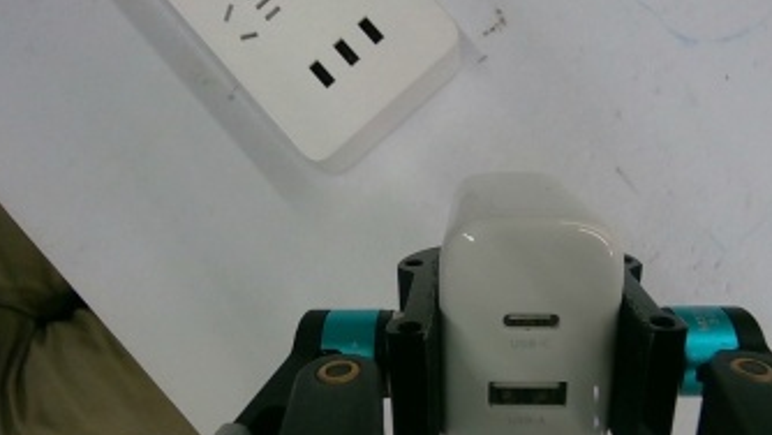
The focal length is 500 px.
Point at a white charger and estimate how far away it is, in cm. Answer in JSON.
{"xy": [532, 271], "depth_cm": 8.2}
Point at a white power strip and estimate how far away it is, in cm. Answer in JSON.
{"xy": [338, 49], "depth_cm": 21.3}
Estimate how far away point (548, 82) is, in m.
0.240
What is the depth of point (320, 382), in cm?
6.8
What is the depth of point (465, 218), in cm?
8.3
